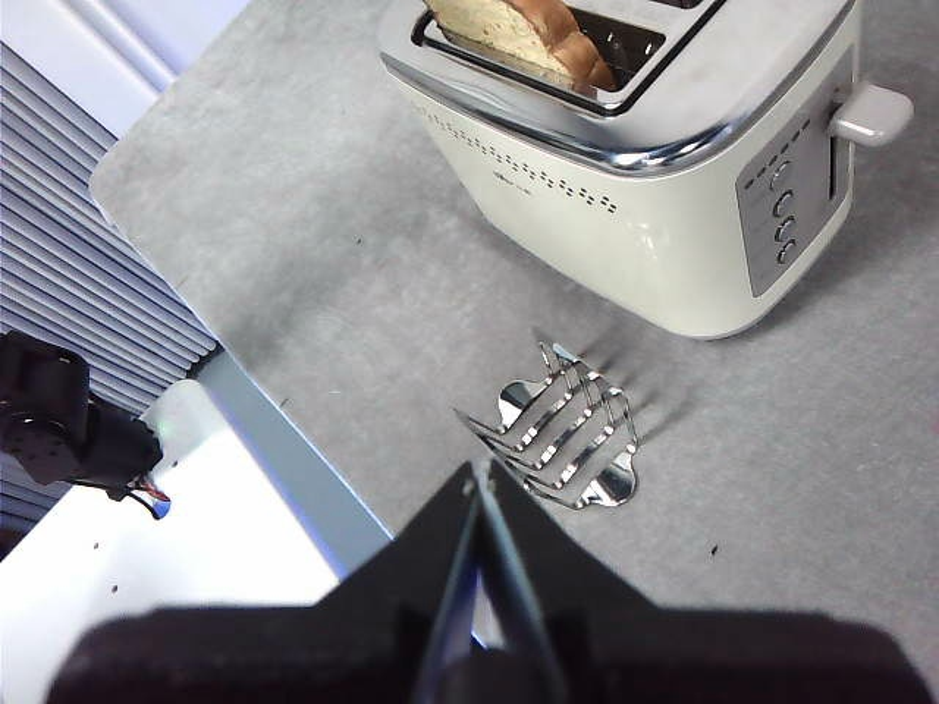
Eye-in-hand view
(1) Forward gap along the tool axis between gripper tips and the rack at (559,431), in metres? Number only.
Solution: 0.277
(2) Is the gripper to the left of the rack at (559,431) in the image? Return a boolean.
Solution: true
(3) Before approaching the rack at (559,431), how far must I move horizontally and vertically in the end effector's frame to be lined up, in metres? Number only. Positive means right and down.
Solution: (0.051, 0.133)
